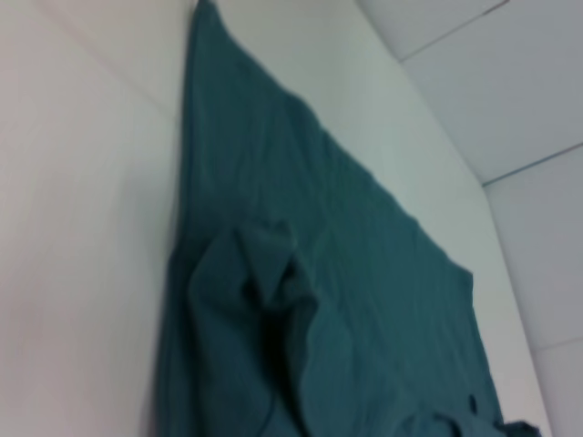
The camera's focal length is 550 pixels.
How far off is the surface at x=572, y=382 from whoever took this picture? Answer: ~0.872 m
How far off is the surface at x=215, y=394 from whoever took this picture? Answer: ~0.254 m
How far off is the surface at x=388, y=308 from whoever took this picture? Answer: ~0.495 m
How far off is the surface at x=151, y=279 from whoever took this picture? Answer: ~0.271 m
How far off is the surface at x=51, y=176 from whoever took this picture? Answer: ~0.245 m
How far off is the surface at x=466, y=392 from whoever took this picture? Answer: ~0.571 m
